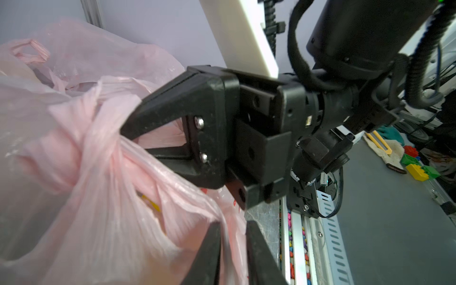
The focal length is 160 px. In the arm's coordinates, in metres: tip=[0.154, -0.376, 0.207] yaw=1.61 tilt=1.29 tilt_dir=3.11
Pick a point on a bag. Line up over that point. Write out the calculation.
Bag: at (64, 159)
Going straight down, the gripper lands at: (198, 282)
Offset right in the image ≈ -0.082 m
Offset up in the image ≈ 0.011 m
Image right, in the arm's axes = (cos(yaw), sin(yaw)) = (cos(1.61), sin(1.61)) = (-0.039, 0.999)
Image up, in the arm's axes = (-sin(yaw), cos(yaw)) = (-0.999, -0.039)
Move = offset right × image right + offset up × image up = -0.082 × (-0.039, 0.999) + 0.011 × (-0.999, -0.039) = (-0.008, -0.082) m
Goal = tip + move = (0.154, -0.376) + (-0.008, -0.082) = (0.146, -0.458) m
Length of the move = √((-0.008)² + (-0.082)²) = 0.082 m
Already lined up (within 0.02 m)? 0.082 ≥ 0.02, so no
